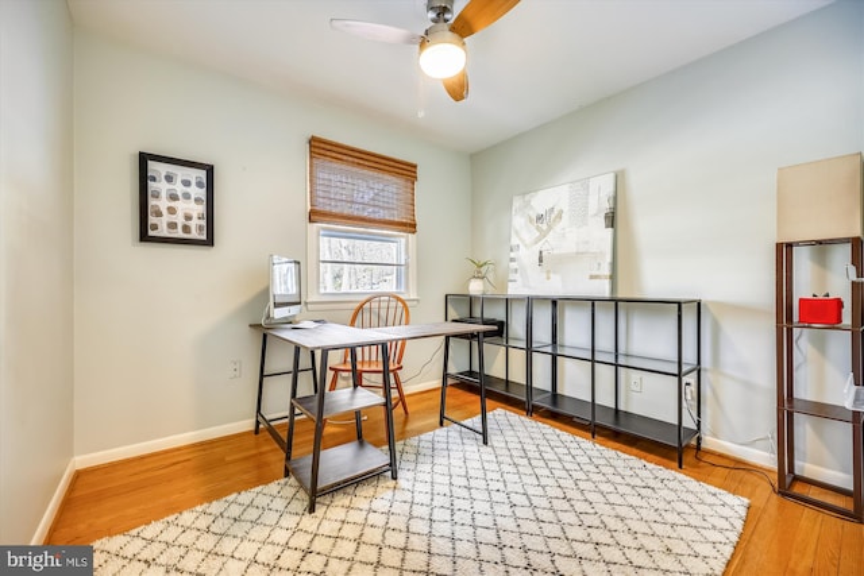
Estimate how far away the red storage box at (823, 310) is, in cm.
170.2
